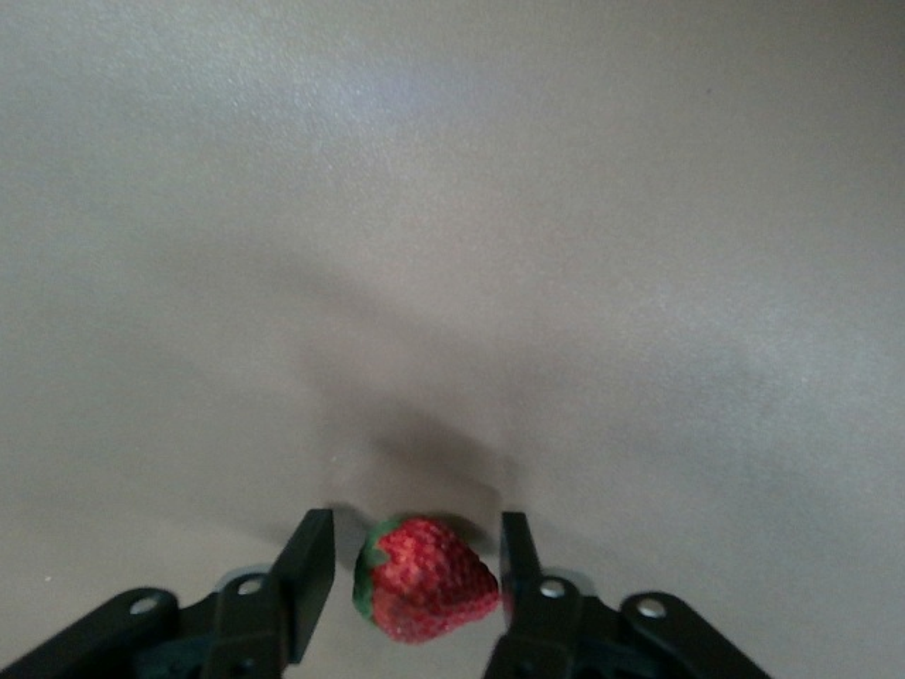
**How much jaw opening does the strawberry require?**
approximately 1.3 inches

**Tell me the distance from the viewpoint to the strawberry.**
approximately 5.5 inches

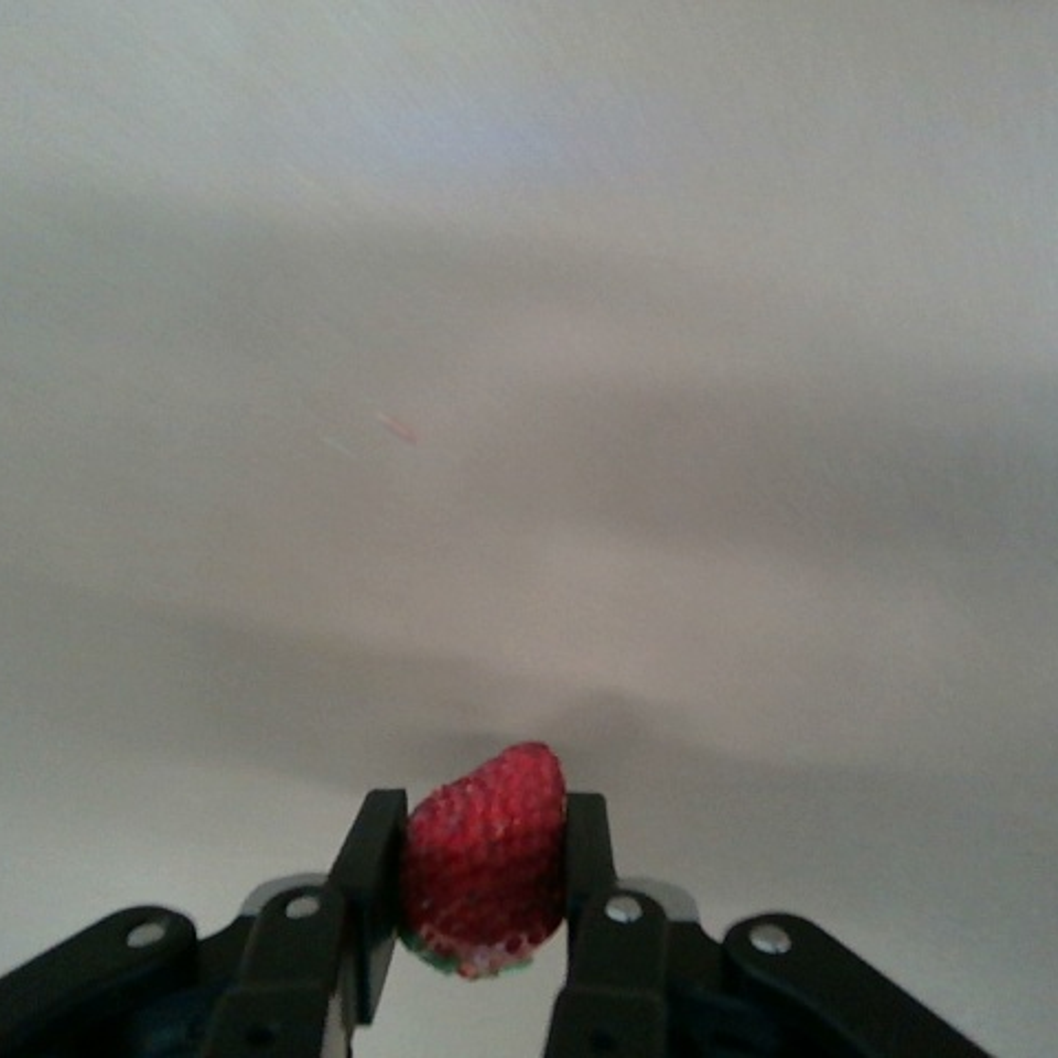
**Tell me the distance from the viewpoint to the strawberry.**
approximately 5.2 inches

